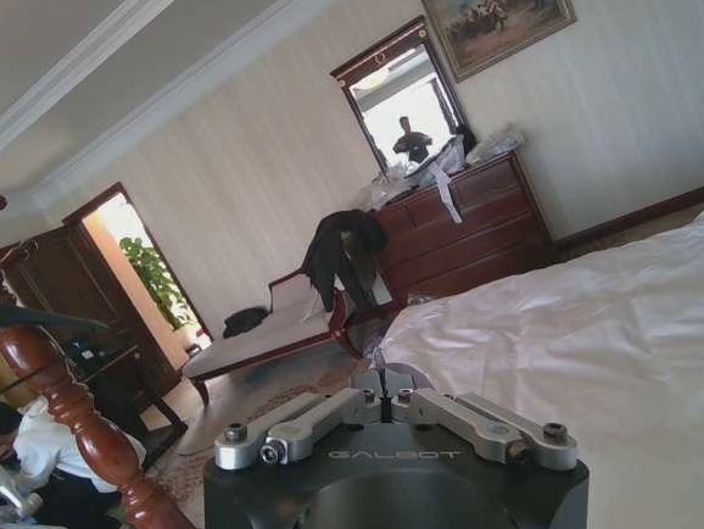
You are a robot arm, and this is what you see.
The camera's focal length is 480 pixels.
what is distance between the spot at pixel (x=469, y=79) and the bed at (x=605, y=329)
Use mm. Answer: 2602 mm
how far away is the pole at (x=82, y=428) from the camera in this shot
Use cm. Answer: 89.1 cm
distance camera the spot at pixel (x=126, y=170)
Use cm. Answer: 448.0 cm
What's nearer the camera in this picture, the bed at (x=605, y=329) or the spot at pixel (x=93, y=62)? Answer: the bed at (x=605, y=329)
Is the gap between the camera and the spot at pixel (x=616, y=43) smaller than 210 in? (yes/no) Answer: yes
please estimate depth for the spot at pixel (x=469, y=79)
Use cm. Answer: 328.9 cm
